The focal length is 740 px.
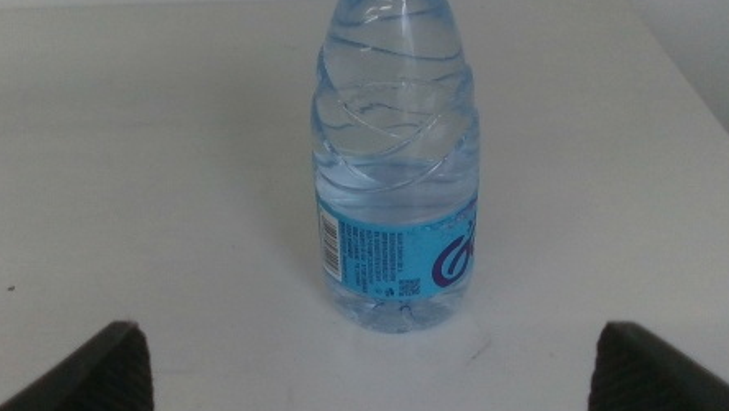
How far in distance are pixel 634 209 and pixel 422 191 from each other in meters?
0.156

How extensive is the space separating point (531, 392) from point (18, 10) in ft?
1.697

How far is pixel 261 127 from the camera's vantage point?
0.445 m

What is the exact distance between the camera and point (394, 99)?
0.248m

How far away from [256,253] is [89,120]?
0.570 feet

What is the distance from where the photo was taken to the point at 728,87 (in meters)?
0.669

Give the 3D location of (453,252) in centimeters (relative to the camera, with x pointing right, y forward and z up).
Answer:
(3.4, 28.8, -1.8)

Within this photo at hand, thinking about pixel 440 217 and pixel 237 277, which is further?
pixel 237 277

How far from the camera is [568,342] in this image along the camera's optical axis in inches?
12.05

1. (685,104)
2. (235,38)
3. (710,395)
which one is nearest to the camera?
(710,395)

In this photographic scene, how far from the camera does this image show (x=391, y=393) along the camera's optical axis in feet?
0.945

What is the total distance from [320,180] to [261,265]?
0.271 feet

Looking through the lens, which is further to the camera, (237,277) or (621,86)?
(621,86)

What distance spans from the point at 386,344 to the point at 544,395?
2.51 inches

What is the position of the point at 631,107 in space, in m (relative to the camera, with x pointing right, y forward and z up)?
(0.160, 0.453, 0.059)

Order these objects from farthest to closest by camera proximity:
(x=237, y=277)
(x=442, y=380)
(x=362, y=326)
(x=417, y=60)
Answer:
1. (x=237, y=277)
2. (x=362, y=326)
3. (x=442, y=380)
4. (x=417, y=60)

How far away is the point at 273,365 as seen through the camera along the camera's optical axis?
0.985 ft

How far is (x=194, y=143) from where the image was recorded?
432 millimetres

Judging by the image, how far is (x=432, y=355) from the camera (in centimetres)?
30.2

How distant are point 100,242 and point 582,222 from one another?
0.772 feet

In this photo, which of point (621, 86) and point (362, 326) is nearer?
point (362, 326)

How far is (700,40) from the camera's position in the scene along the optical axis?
25.24 inches

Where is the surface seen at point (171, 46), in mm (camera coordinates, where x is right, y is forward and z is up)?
(-142, 537, 116)
